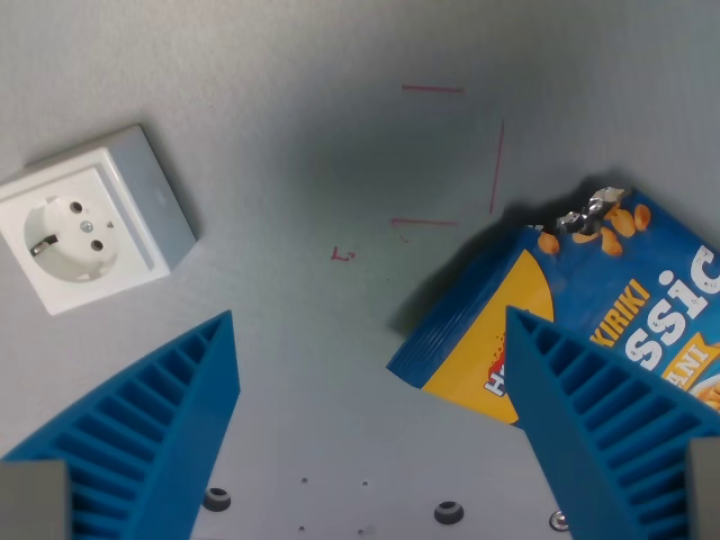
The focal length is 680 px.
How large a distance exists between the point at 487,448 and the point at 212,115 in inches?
9.48

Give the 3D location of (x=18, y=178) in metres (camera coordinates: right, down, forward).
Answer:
(-0.146, -0.046, 0.294)

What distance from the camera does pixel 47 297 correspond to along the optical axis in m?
0.31

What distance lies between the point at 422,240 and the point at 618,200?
93 millimetres

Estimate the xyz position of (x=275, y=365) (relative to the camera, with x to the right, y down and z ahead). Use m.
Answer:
(-0.048, 0.044, 0.377)

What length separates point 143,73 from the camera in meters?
0.31

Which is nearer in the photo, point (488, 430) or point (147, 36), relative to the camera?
point (147, 36)

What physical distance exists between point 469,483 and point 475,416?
49mm

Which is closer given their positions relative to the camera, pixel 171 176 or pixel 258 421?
pixel 171 176

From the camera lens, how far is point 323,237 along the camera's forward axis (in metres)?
0.34

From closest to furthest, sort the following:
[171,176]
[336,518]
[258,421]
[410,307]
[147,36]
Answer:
[147,36]
[171,176]
[410,307]
[258,421]
[336,518]

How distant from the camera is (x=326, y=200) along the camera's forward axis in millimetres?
337

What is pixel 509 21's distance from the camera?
0.30m

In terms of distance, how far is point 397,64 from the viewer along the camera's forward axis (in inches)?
12.20

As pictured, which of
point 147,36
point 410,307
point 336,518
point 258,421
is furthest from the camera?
point 336,518

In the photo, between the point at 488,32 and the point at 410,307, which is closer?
the point at 488,32

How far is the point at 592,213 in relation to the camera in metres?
0.32

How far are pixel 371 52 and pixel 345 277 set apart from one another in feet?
0.37

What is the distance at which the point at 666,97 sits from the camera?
0.32m

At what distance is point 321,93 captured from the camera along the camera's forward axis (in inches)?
12.40

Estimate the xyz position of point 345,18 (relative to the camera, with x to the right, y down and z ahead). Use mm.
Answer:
(-7, -117, 302)

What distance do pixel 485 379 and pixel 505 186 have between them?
0.10m

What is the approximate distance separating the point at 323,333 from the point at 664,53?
0.21 meters
